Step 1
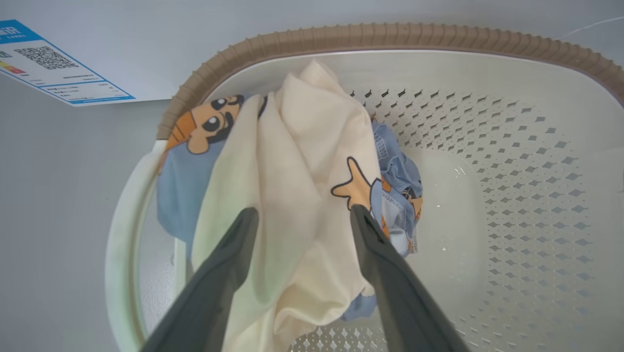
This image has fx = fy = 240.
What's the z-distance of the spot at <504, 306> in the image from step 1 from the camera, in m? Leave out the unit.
0.204
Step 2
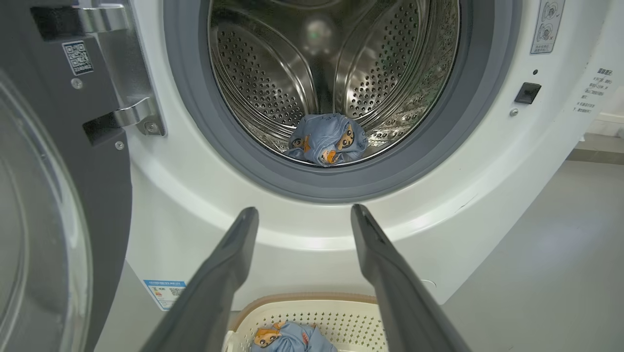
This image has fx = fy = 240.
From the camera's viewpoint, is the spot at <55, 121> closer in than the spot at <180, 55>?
yes
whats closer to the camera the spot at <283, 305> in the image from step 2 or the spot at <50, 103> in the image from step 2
spot at <50, 103> in the image from step 2
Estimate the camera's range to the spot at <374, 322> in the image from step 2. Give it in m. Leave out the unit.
0.387
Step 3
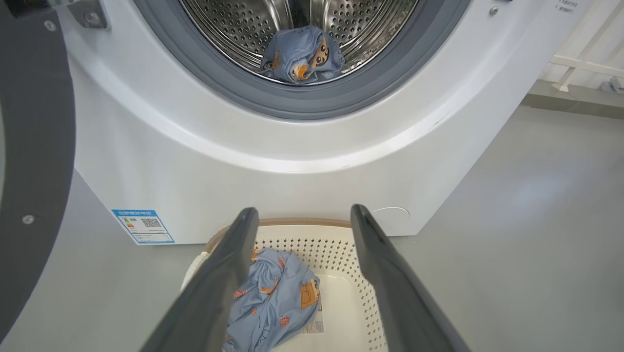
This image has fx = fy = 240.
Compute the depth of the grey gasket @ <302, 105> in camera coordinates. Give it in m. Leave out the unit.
0.277
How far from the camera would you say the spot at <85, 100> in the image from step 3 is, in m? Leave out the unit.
0.222
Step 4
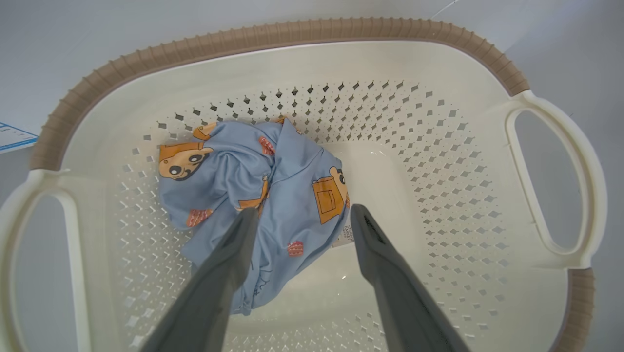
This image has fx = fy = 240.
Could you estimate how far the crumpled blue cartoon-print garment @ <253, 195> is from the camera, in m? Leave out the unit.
0.185
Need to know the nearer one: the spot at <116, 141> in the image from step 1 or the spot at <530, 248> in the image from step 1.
spot at <530, 248> in the image from step 1
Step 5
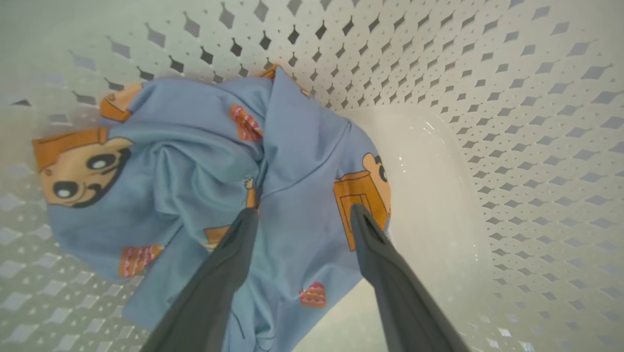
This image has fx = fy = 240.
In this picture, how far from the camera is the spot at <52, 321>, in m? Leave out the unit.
0.107
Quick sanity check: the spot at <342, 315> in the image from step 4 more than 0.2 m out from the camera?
yes
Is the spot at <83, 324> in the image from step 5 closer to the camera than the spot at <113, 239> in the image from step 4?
yes
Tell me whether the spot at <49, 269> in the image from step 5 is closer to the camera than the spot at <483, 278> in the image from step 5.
yes
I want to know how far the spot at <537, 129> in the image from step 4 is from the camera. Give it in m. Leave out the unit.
0.313
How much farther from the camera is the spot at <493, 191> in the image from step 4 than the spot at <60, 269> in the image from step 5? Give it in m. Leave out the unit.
0.048
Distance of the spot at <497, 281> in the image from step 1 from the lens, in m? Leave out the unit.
0.215
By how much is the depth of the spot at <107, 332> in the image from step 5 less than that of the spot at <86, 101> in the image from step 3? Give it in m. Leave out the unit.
0.090
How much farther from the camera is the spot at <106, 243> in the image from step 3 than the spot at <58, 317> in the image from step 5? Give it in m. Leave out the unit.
0.320
